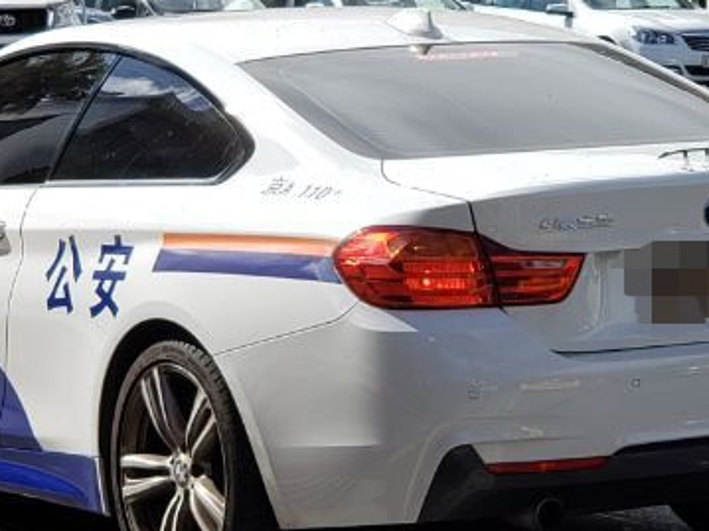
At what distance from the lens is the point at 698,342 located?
611cm

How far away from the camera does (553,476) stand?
19.5 ft

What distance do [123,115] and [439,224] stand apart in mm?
1401

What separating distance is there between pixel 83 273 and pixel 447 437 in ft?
4.32

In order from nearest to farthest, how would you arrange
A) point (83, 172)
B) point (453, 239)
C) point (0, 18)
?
point (453, 239), point (83, 172), point (0, 18)

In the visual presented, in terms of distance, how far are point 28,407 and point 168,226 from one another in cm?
75

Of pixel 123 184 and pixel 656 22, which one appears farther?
pixel 656 22

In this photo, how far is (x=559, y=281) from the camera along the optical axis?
5992 millimetres

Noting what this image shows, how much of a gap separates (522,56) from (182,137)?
97 centimetres

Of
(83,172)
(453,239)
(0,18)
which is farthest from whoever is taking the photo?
(0,18)

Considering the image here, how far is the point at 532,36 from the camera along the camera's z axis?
290 inches

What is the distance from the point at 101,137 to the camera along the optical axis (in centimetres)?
709

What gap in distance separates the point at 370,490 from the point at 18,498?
8.16 feet

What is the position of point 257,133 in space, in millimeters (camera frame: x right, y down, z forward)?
(-238, -326, 6559)

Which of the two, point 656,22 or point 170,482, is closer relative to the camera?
point 170,482

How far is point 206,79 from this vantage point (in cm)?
683

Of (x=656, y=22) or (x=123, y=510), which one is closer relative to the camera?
(x=123, y=510)

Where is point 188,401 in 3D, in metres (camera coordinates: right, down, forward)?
(-0.40, 0.33, 6.50)

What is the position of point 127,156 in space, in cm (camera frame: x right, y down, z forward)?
(-59, -28, 696)

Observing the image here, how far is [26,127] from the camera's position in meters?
7.41

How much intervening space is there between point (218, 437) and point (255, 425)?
0.17 metres

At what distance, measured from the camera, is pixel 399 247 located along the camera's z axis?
19.6 feet

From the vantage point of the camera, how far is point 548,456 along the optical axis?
5.92 meters
